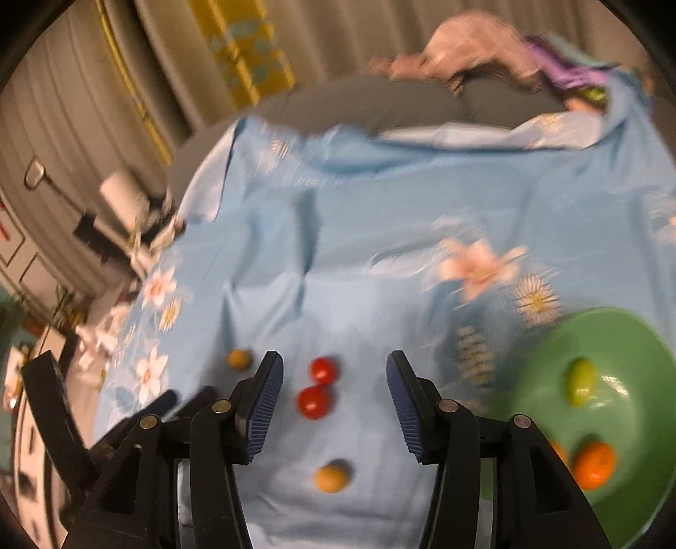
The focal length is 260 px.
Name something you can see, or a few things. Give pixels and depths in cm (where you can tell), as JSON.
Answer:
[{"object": "light blue flowered cloth", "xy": [380, 220], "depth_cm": 38.1}, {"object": "shallow green plastic bowl", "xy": [634, 338]}, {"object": "orange mandarin", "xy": [594, 465]}, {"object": "green fruit", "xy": [581, 382]}]

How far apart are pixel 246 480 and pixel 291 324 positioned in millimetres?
186

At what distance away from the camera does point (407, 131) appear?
42.4 centimetres

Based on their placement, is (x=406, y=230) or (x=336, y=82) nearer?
(x=406, y=230)

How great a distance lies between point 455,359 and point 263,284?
0.243 meters

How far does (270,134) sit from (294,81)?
21.08 inches

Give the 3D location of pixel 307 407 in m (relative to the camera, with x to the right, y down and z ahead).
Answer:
(-0.026, 0.106, 0.217)

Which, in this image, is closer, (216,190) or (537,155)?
(537,155)

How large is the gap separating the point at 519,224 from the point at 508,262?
10.8 cm

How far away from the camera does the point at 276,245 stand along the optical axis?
0.386 metres

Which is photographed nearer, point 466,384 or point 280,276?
point 466,384

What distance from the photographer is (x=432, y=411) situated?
76mm

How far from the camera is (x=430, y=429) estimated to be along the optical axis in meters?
0.068

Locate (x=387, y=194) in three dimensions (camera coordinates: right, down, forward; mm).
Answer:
(88, -165, 427)

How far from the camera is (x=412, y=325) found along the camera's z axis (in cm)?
26.0

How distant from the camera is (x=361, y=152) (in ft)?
1.495

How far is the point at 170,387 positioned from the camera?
294 mm

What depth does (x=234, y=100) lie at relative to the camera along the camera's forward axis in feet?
2.498
